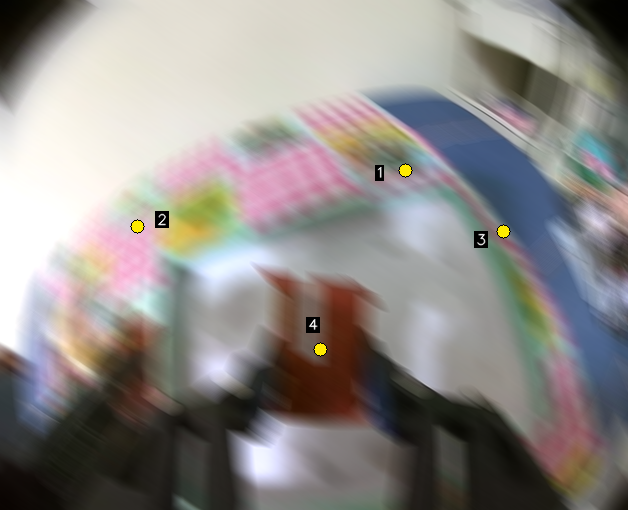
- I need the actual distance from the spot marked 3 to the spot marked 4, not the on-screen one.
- 233 mm
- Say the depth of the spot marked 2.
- 287 mm
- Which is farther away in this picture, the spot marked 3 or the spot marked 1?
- the spot marked 1
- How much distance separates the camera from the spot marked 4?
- 102 mm
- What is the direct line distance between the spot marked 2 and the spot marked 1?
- 381 mm
